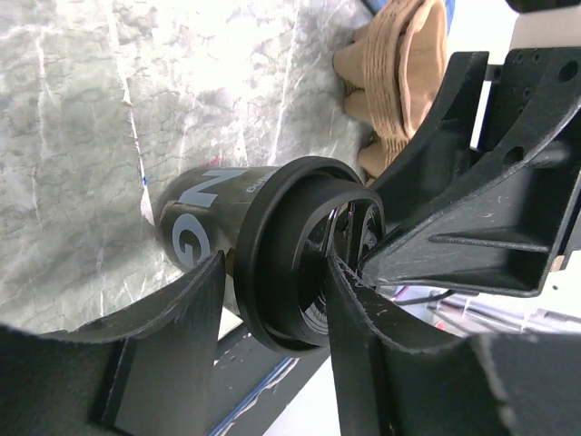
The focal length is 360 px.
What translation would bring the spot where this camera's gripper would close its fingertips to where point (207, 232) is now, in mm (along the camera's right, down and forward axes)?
(-31, -12, 9)

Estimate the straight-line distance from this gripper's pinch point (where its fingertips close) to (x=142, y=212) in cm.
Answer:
8.8

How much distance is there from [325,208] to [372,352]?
76 mm

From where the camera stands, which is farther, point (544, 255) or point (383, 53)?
point (383, 53)

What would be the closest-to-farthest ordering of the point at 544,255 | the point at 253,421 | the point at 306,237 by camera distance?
the point at 306,237 < the point at 544,255 < the point at 253,421

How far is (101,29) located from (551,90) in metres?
0.189

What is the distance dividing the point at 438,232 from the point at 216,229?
97 millimetres

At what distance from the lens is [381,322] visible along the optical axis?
80mm

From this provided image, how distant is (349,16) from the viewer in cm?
31.9

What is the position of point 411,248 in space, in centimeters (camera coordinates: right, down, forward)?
(5.4, 1.2, 15.6)

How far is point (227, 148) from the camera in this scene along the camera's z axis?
0.232 m

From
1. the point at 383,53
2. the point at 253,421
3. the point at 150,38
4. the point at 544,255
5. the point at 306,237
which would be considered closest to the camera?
the point at 306,237

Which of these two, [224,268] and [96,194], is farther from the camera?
[96,194]

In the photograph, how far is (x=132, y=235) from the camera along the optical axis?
19.0cm

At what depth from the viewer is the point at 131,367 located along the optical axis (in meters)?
0.060

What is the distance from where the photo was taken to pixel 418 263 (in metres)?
0.160

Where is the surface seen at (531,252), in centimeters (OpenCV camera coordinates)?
(10.9, 1.4, 15.8)

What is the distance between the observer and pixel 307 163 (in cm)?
14.7

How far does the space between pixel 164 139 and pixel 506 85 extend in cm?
17.7

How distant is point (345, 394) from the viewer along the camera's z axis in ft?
0.306

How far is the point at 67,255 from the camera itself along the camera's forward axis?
0.542 feet

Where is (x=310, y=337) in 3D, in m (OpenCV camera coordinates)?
(0.008, 0.046, 0.140)

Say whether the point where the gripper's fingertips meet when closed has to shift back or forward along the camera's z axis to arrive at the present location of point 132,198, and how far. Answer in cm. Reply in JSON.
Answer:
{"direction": "forward", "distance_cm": 3.7}

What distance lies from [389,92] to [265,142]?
0.104 m

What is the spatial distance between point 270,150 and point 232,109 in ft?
0.157

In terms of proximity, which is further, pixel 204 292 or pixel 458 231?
pixel 458 231

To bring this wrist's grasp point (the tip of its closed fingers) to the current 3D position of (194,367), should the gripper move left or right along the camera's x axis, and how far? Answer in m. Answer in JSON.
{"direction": "left", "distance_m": 0.021}
